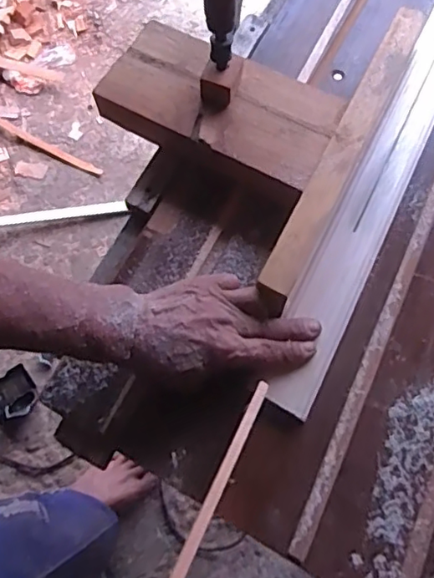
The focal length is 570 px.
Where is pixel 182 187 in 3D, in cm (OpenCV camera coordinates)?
(-3.6, -11.0, 59.0)

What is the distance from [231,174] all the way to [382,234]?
0.536 ft

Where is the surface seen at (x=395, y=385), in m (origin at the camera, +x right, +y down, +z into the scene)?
(0.155, 0.076, 0.540)

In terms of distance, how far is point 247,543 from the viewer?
1274 mm

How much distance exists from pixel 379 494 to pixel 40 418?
3.183ft

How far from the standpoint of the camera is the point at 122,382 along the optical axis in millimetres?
535

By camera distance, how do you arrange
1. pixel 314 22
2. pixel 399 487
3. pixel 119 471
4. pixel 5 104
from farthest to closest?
pixel 5 104 → pixel 119 471 → pixel 314 22 → pixel 399 487

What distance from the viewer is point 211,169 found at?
1.941ft

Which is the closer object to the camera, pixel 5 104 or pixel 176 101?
pixel 176 101

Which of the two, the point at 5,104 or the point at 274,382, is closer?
the point at 274,382

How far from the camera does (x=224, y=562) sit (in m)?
1.26

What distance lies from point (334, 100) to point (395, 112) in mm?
71

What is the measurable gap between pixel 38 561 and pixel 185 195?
1.282ft

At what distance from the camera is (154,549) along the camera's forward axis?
4.146ft

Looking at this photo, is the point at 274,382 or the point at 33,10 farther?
the point at 33,10

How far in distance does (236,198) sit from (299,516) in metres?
0.28

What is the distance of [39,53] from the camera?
1597 mm

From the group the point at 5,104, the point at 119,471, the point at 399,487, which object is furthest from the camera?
the point at 5,104

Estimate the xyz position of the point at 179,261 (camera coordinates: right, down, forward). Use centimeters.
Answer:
(-3.8, -3.3, 57.4)

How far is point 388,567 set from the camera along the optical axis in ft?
1.65

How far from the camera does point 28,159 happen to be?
150.0 centimetres

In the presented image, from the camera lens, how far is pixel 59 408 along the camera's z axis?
53.6cm

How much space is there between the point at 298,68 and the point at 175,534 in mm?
974
